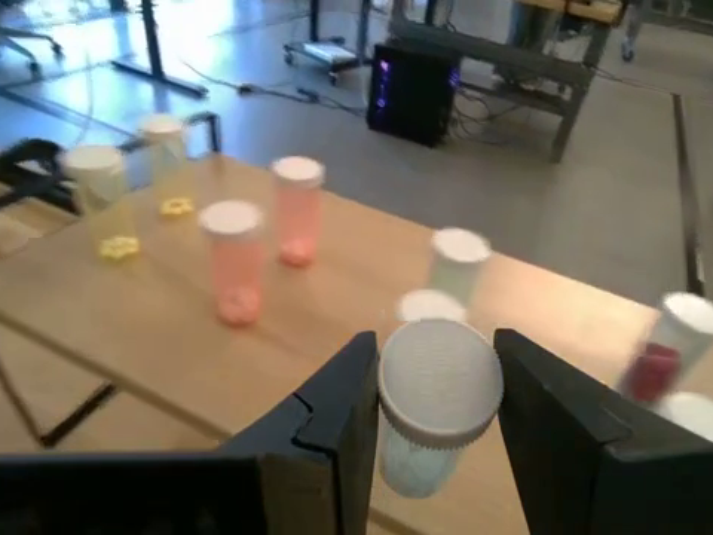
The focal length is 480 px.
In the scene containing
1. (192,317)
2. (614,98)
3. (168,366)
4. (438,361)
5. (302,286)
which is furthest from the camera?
(614,98)

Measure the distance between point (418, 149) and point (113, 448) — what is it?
2.57m

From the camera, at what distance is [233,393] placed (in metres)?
0.22

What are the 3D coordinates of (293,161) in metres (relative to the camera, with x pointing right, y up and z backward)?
(-0.034, 0.059, -0.269)

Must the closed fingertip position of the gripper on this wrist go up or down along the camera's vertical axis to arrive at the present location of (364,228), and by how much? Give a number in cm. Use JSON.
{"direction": "up", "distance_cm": 4.6}

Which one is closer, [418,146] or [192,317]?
[192,317]

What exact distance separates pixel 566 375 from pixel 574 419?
1.6 cm

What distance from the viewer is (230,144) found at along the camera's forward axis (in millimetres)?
2562

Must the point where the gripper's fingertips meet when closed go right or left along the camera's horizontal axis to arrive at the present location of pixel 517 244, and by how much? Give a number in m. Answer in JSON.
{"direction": "right", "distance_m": 0.711}

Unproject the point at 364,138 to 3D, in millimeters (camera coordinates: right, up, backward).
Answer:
(53, 739, -2771)

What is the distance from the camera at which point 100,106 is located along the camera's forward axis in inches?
107.33

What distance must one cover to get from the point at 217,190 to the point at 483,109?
3093mm

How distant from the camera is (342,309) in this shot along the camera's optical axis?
0.28m

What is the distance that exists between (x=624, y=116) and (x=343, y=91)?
2191 millimetres

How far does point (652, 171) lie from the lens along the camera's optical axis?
9.428 feet

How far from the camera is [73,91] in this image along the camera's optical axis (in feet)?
9.30

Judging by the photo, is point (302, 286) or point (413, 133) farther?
point (413, 133)

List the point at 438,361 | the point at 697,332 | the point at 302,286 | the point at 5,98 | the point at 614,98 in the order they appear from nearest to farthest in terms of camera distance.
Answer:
the point at 438,361
the point at 697,332
the point at 302,286
the point at 5,98
the point at 614,98

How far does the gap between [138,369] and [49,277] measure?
0.09m

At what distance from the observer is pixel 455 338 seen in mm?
96

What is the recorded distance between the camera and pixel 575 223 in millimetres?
2307

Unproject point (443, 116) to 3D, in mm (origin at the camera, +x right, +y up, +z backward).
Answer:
(493, 850, -2679)

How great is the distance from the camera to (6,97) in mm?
2693

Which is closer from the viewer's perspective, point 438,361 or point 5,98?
point 438,361

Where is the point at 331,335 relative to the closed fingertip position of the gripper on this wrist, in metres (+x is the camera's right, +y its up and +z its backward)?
(-0.032, -0.017, -0.150)

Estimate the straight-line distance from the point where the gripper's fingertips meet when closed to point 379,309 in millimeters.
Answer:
171

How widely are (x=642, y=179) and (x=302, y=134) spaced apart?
2037 mm
